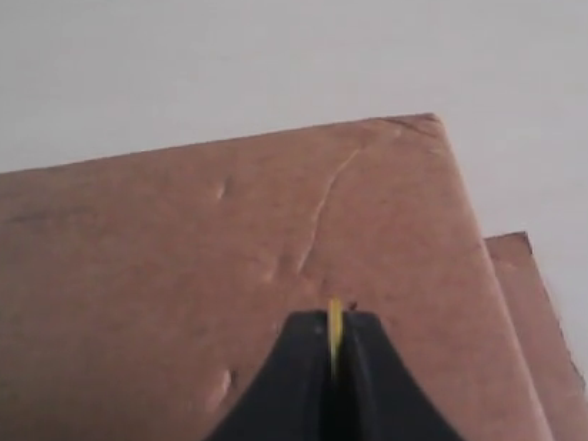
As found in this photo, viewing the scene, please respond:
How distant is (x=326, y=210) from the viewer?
0.193 metres

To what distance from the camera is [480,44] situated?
36.2 centimetres

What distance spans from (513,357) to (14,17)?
1.079 ft

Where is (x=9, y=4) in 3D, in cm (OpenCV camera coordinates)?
(-15.5, -11.8, 39.0)

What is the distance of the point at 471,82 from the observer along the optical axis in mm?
349

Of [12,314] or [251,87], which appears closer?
[12,314]

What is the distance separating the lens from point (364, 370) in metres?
0.095

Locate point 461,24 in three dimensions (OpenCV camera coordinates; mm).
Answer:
(90, -105, 370)

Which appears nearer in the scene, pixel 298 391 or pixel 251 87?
pixel 298 391

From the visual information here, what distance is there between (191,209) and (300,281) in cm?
3.7

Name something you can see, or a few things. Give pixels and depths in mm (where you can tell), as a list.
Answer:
- brown cardboard box [164,281]: 184 mm
- gold coin [337,310]

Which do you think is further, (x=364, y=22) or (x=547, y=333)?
(x=364, y=22)

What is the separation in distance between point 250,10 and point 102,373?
25.9 cm

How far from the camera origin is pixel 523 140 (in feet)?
1.080

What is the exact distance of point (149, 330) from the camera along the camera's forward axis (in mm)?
178

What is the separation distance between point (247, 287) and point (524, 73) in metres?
0.231

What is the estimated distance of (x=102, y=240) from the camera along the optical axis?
19.1 centimetres

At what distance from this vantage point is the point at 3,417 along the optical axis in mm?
169
